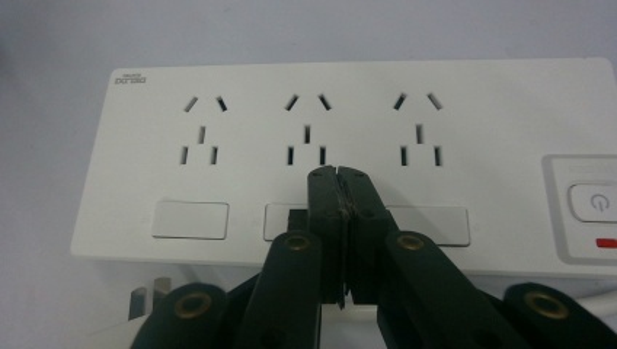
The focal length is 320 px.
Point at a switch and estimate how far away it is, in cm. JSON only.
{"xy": [592, 199], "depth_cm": 10.9}
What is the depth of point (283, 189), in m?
0.12
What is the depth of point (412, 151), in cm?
12.1
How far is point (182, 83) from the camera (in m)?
0.14
